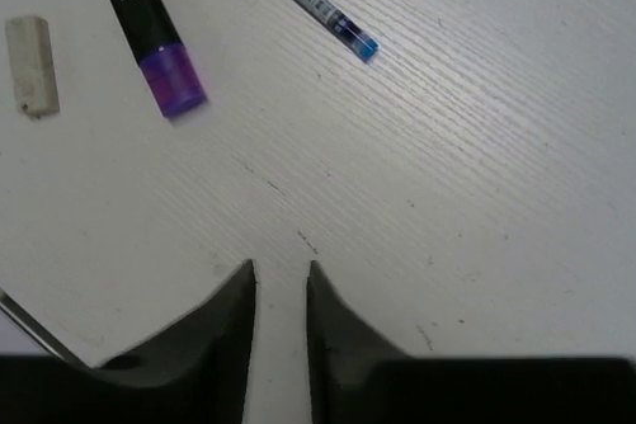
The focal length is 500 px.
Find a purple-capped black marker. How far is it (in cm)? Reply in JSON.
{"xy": [159, 52], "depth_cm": 26.3}
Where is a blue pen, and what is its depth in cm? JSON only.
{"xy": [345, 27], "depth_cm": 25.3}
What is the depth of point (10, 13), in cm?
29.5
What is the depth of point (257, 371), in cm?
27.8
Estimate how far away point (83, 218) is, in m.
0.293
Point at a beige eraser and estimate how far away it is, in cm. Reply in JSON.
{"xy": [27, 33], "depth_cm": 28.2}
